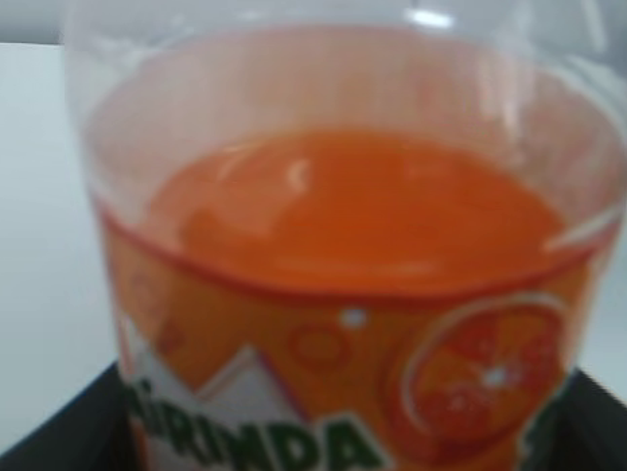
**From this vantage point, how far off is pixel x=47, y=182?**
It's 338mm away.

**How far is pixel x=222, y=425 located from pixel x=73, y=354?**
Around 199mm.

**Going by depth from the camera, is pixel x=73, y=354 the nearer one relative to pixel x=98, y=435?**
No.

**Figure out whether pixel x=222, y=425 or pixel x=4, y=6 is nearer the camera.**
Pixel x=222, y=425, by the look of it.

